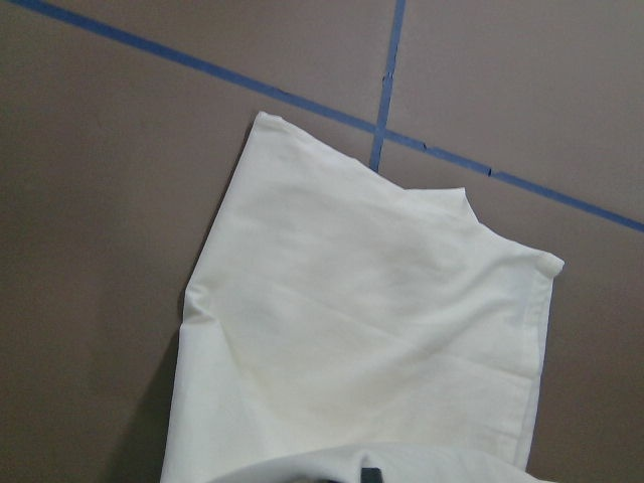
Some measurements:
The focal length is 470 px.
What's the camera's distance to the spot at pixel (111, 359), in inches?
approximately 13.1 in
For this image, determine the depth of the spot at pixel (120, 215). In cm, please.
approximately 35.3 cm
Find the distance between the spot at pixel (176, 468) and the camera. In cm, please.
approximately 31.7 cm
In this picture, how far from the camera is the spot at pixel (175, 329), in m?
approximately 0.351 m
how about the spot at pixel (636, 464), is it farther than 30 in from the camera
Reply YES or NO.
NO
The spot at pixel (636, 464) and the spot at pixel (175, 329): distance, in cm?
approximately 47.3 cm
